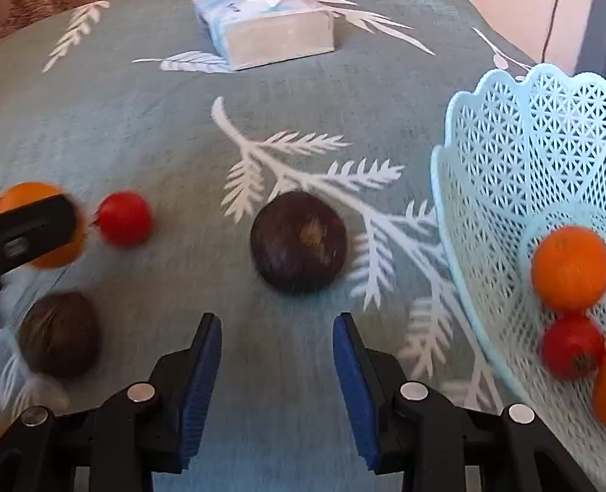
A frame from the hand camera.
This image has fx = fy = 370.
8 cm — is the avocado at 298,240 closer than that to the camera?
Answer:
No
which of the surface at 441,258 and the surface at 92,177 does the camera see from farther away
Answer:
Comparing how far the surface at 441,258 and the surface at 92,177 are from the camera, the farther is the surface at 92,177.
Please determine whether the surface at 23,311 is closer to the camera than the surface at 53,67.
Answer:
Yes
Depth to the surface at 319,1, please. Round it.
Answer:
The z-distance from the camera to the surface at 319,1 is 35 cm.
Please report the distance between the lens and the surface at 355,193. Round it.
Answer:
Along the camera's viewing axis, the surface at 355,193 is 18 cm out.
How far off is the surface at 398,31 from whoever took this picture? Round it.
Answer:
From where the picture was taken, the surface at 398,31 is about 31 cm away.
